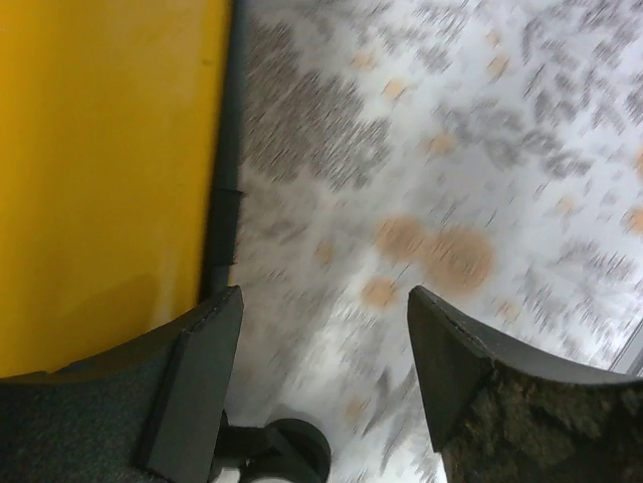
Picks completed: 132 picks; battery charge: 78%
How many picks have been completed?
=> 132 picks have been completed.
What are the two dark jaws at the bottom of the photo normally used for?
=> Gripping and holding objects
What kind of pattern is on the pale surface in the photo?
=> It has grey leaf-like marks and scattered tan-orange round spots.
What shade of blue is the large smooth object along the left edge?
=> It isn't blue; it's yellow-orange.
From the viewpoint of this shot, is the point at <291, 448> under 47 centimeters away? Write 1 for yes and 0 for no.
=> 1
